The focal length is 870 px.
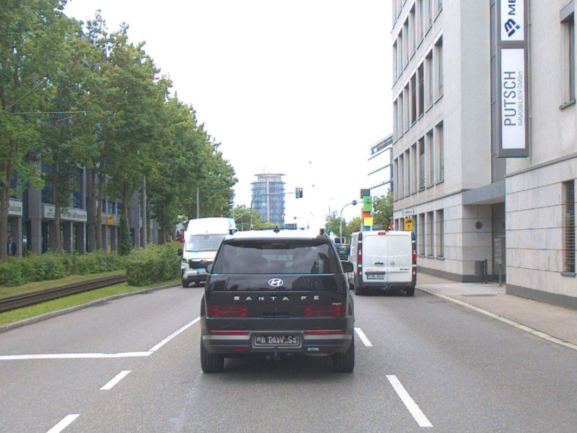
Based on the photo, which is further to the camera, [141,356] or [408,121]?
[408,121]

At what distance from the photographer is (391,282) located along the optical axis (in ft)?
86.3

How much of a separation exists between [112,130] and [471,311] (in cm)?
3069

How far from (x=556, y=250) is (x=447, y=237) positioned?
1504cm

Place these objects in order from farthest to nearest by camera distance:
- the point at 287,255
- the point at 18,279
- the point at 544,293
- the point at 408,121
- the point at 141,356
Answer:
the point at 408,121
the point at 18,279
the point at 544,293
the point at 141,356
the point at 287,255

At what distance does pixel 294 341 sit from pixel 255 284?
740 mm

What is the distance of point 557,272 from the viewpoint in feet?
68.3

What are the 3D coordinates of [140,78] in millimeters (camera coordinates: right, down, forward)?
(-8617, -7630, 51199)

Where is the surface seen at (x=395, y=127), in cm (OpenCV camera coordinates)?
(669, -530, 5507)

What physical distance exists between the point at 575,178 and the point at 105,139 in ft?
110

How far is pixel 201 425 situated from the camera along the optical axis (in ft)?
24.8

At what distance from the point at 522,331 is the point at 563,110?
21.8 ft

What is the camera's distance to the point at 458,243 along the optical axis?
33.4m

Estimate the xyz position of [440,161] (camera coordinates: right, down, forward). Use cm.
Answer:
(672, -229, 3879)

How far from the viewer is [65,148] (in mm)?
44089

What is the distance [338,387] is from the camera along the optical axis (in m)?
9.54

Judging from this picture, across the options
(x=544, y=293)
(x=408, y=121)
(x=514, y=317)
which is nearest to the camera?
(x=514, y=317)

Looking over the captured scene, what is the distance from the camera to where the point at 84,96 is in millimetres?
42853

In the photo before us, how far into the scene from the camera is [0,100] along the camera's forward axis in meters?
33.0

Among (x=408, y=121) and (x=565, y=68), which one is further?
(x=408, y=121)

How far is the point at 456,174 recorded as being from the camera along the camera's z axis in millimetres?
33524

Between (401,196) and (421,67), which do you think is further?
(401,196)

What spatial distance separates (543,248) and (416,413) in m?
14.9
